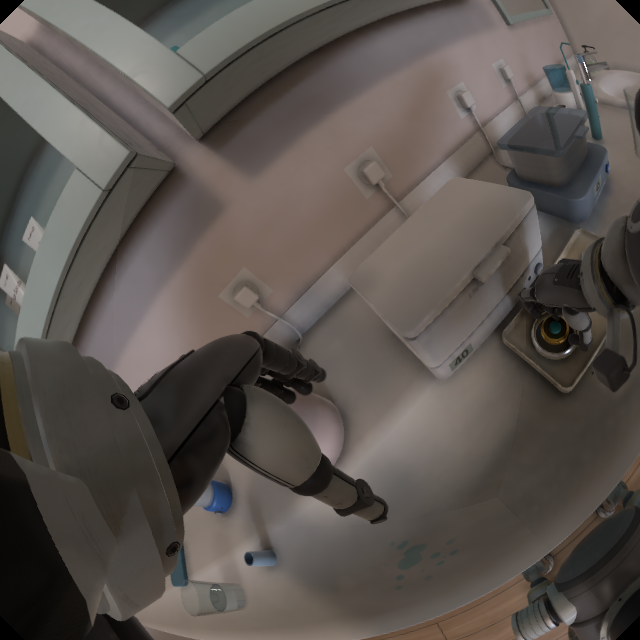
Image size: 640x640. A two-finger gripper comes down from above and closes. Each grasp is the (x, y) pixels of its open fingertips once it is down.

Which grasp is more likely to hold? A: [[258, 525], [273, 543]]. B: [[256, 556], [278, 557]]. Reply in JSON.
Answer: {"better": "B", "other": "misses"}

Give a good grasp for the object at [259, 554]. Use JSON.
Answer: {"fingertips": [[259, 540], [274, 575]]}

